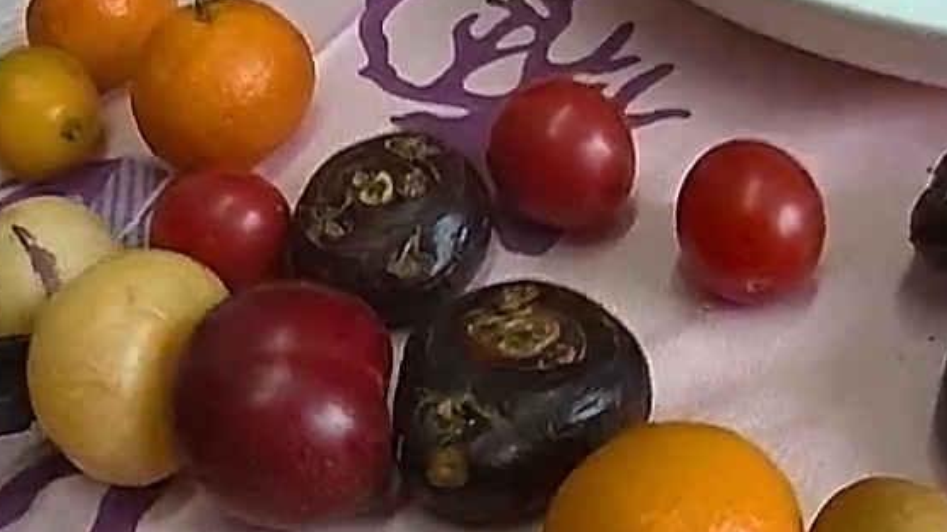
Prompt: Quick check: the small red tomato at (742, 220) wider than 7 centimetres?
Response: No

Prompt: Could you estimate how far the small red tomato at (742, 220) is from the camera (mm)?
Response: About 177 millimetres

